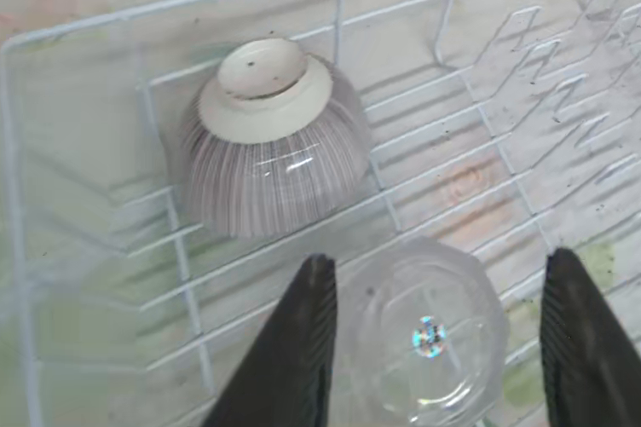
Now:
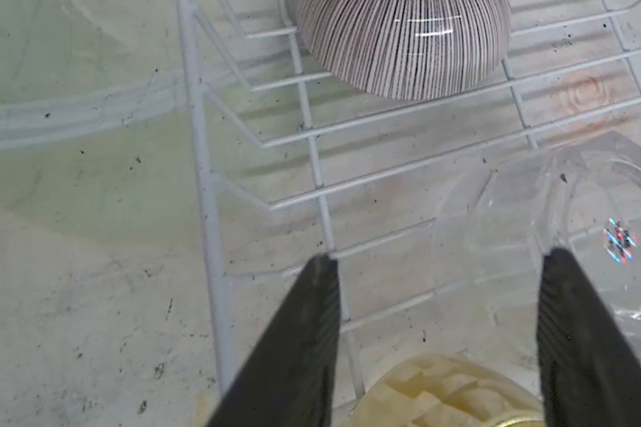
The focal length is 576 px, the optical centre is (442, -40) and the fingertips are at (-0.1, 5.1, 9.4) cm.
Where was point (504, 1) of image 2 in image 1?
[356, 122]
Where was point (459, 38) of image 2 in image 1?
[311, 169]
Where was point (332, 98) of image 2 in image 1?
[213, 245]
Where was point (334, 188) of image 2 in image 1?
[212, 334]
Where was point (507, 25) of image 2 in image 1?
[367, 141]
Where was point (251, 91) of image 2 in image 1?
[130, 257]
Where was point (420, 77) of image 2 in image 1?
[278, 213]
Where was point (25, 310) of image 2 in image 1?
out of view
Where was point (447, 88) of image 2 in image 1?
[307, 216]
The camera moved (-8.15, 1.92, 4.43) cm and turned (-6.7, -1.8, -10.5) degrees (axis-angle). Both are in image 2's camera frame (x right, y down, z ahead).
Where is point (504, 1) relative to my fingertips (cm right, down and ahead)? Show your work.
In image 1: (356, 122)
Lens distortion: small
With the camera's turn undone = (356, 122) rotated by (6.7, 1.8, 10.5) degrees = (355, 35)
Disparity in x = 355 − 504 = -149 px
Pixels from centre = 355 − 442 = -87 px
Depth = (focal length × move right − pixels from centre × move ahead) / disparity = (576 × (-8.15) − (-87) × 4.43) / (-149) = (-4694.4 − (-385.41)) / (-149) = -4308.99 / (-149) = 28.9 cm
Right of the camera ≈ 3.1 cm
Down from the camera ≈ 1.9 cm
From the fingertips = (right, down, depth) − fingertips = (3.1, 1.9, 28.9) − (-0.1, 5.1, 9.4) = (3.2, -3.2, 19.5) cm
If I closed now, would that point be between the fingertips? no
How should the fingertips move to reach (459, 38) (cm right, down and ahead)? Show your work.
In image 1: (311, 169)
Lens distortion: small
With the camera's turn undone = (311, 169) rotated by (6.7, 1.8, 10.5) degrees = (305, 70)
Disparity in x = 305 − 459 = -154 px
Pixels from centre = 305 − 442 = -137 px
Depth = (focal length × move right − pixels from centre × move ahead) / disparity = (576 × (-8.15) − (-137) × 4.43) / (-154) = (-4694.4 − (-606.91)) / (-154) = -4087.49 / (-154) = 26.5 cm
Right of the camera ≈ 0.8 cm
Down from the camera ≈ 3.4 cm
From the fingertips = (right, down, depth) − fingertips = (0.8, 3.4, 26.5) − (-0.1, 5.1, 9.4) = (0.9, -1.7, 17.1) cm
If I closed now, would that point be between the fingertips? no
